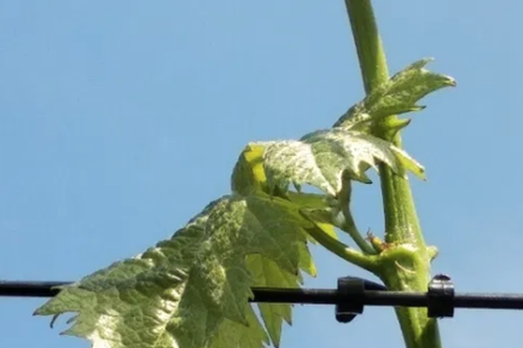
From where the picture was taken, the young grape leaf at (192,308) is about 0.411 m away.
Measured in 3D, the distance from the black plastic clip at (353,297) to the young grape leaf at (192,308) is 0.038 m.
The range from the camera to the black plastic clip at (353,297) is 0.419 m.
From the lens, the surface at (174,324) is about 0.409 m away.
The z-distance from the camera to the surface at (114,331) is 0.406 m.
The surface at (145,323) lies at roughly 0.408 m from the camera.
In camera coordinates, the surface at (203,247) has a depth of 0.419 m.
